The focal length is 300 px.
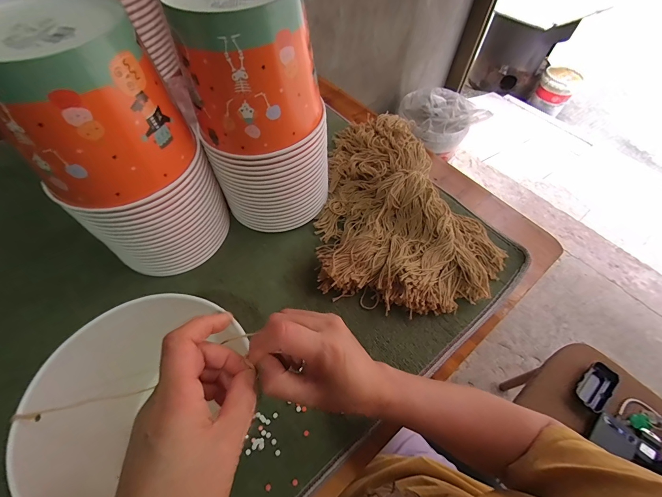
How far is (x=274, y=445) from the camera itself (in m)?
0.324

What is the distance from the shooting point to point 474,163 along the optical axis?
64.60 inches

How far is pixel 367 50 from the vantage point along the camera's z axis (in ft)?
3.536

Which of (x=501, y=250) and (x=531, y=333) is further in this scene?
(x=531, y=333)

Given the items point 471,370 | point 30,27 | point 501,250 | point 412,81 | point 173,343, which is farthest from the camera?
point 412,81

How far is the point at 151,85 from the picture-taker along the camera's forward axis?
27.9cm

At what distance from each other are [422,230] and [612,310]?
1.299 meters

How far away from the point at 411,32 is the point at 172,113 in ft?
3.919

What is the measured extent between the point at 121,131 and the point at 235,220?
0.224 m

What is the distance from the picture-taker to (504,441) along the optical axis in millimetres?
299

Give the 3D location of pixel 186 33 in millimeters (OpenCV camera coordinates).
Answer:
(-129, -192, 270)

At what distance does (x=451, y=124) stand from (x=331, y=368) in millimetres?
1203

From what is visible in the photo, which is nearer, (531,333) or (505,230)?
(505,230)

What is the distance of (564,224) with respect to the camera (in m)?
1.425

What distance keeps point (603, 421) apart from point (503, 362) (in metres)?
0.480

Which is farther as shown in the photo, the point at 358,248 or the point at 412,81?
the point at 412,81

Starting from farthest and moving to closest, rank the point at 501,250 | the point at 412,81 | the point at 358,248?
1. the point at 412,81
2. the point at 501,250
3. the point at 358,248

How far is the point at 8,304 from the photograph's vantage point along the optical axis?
389 mm

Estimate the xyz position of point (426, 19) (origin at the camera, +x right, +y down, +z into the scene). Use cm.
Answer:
(36.9, -88.4, 116.4)

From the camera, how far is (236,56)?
27.1cm

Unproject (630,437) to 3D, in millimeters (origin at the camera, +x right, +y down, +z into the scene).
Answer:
(581, 367, 583)

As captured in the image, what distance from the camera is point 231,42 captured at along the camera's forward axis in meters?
0.263

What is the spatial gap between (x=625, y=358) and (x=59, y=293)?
1628 mm
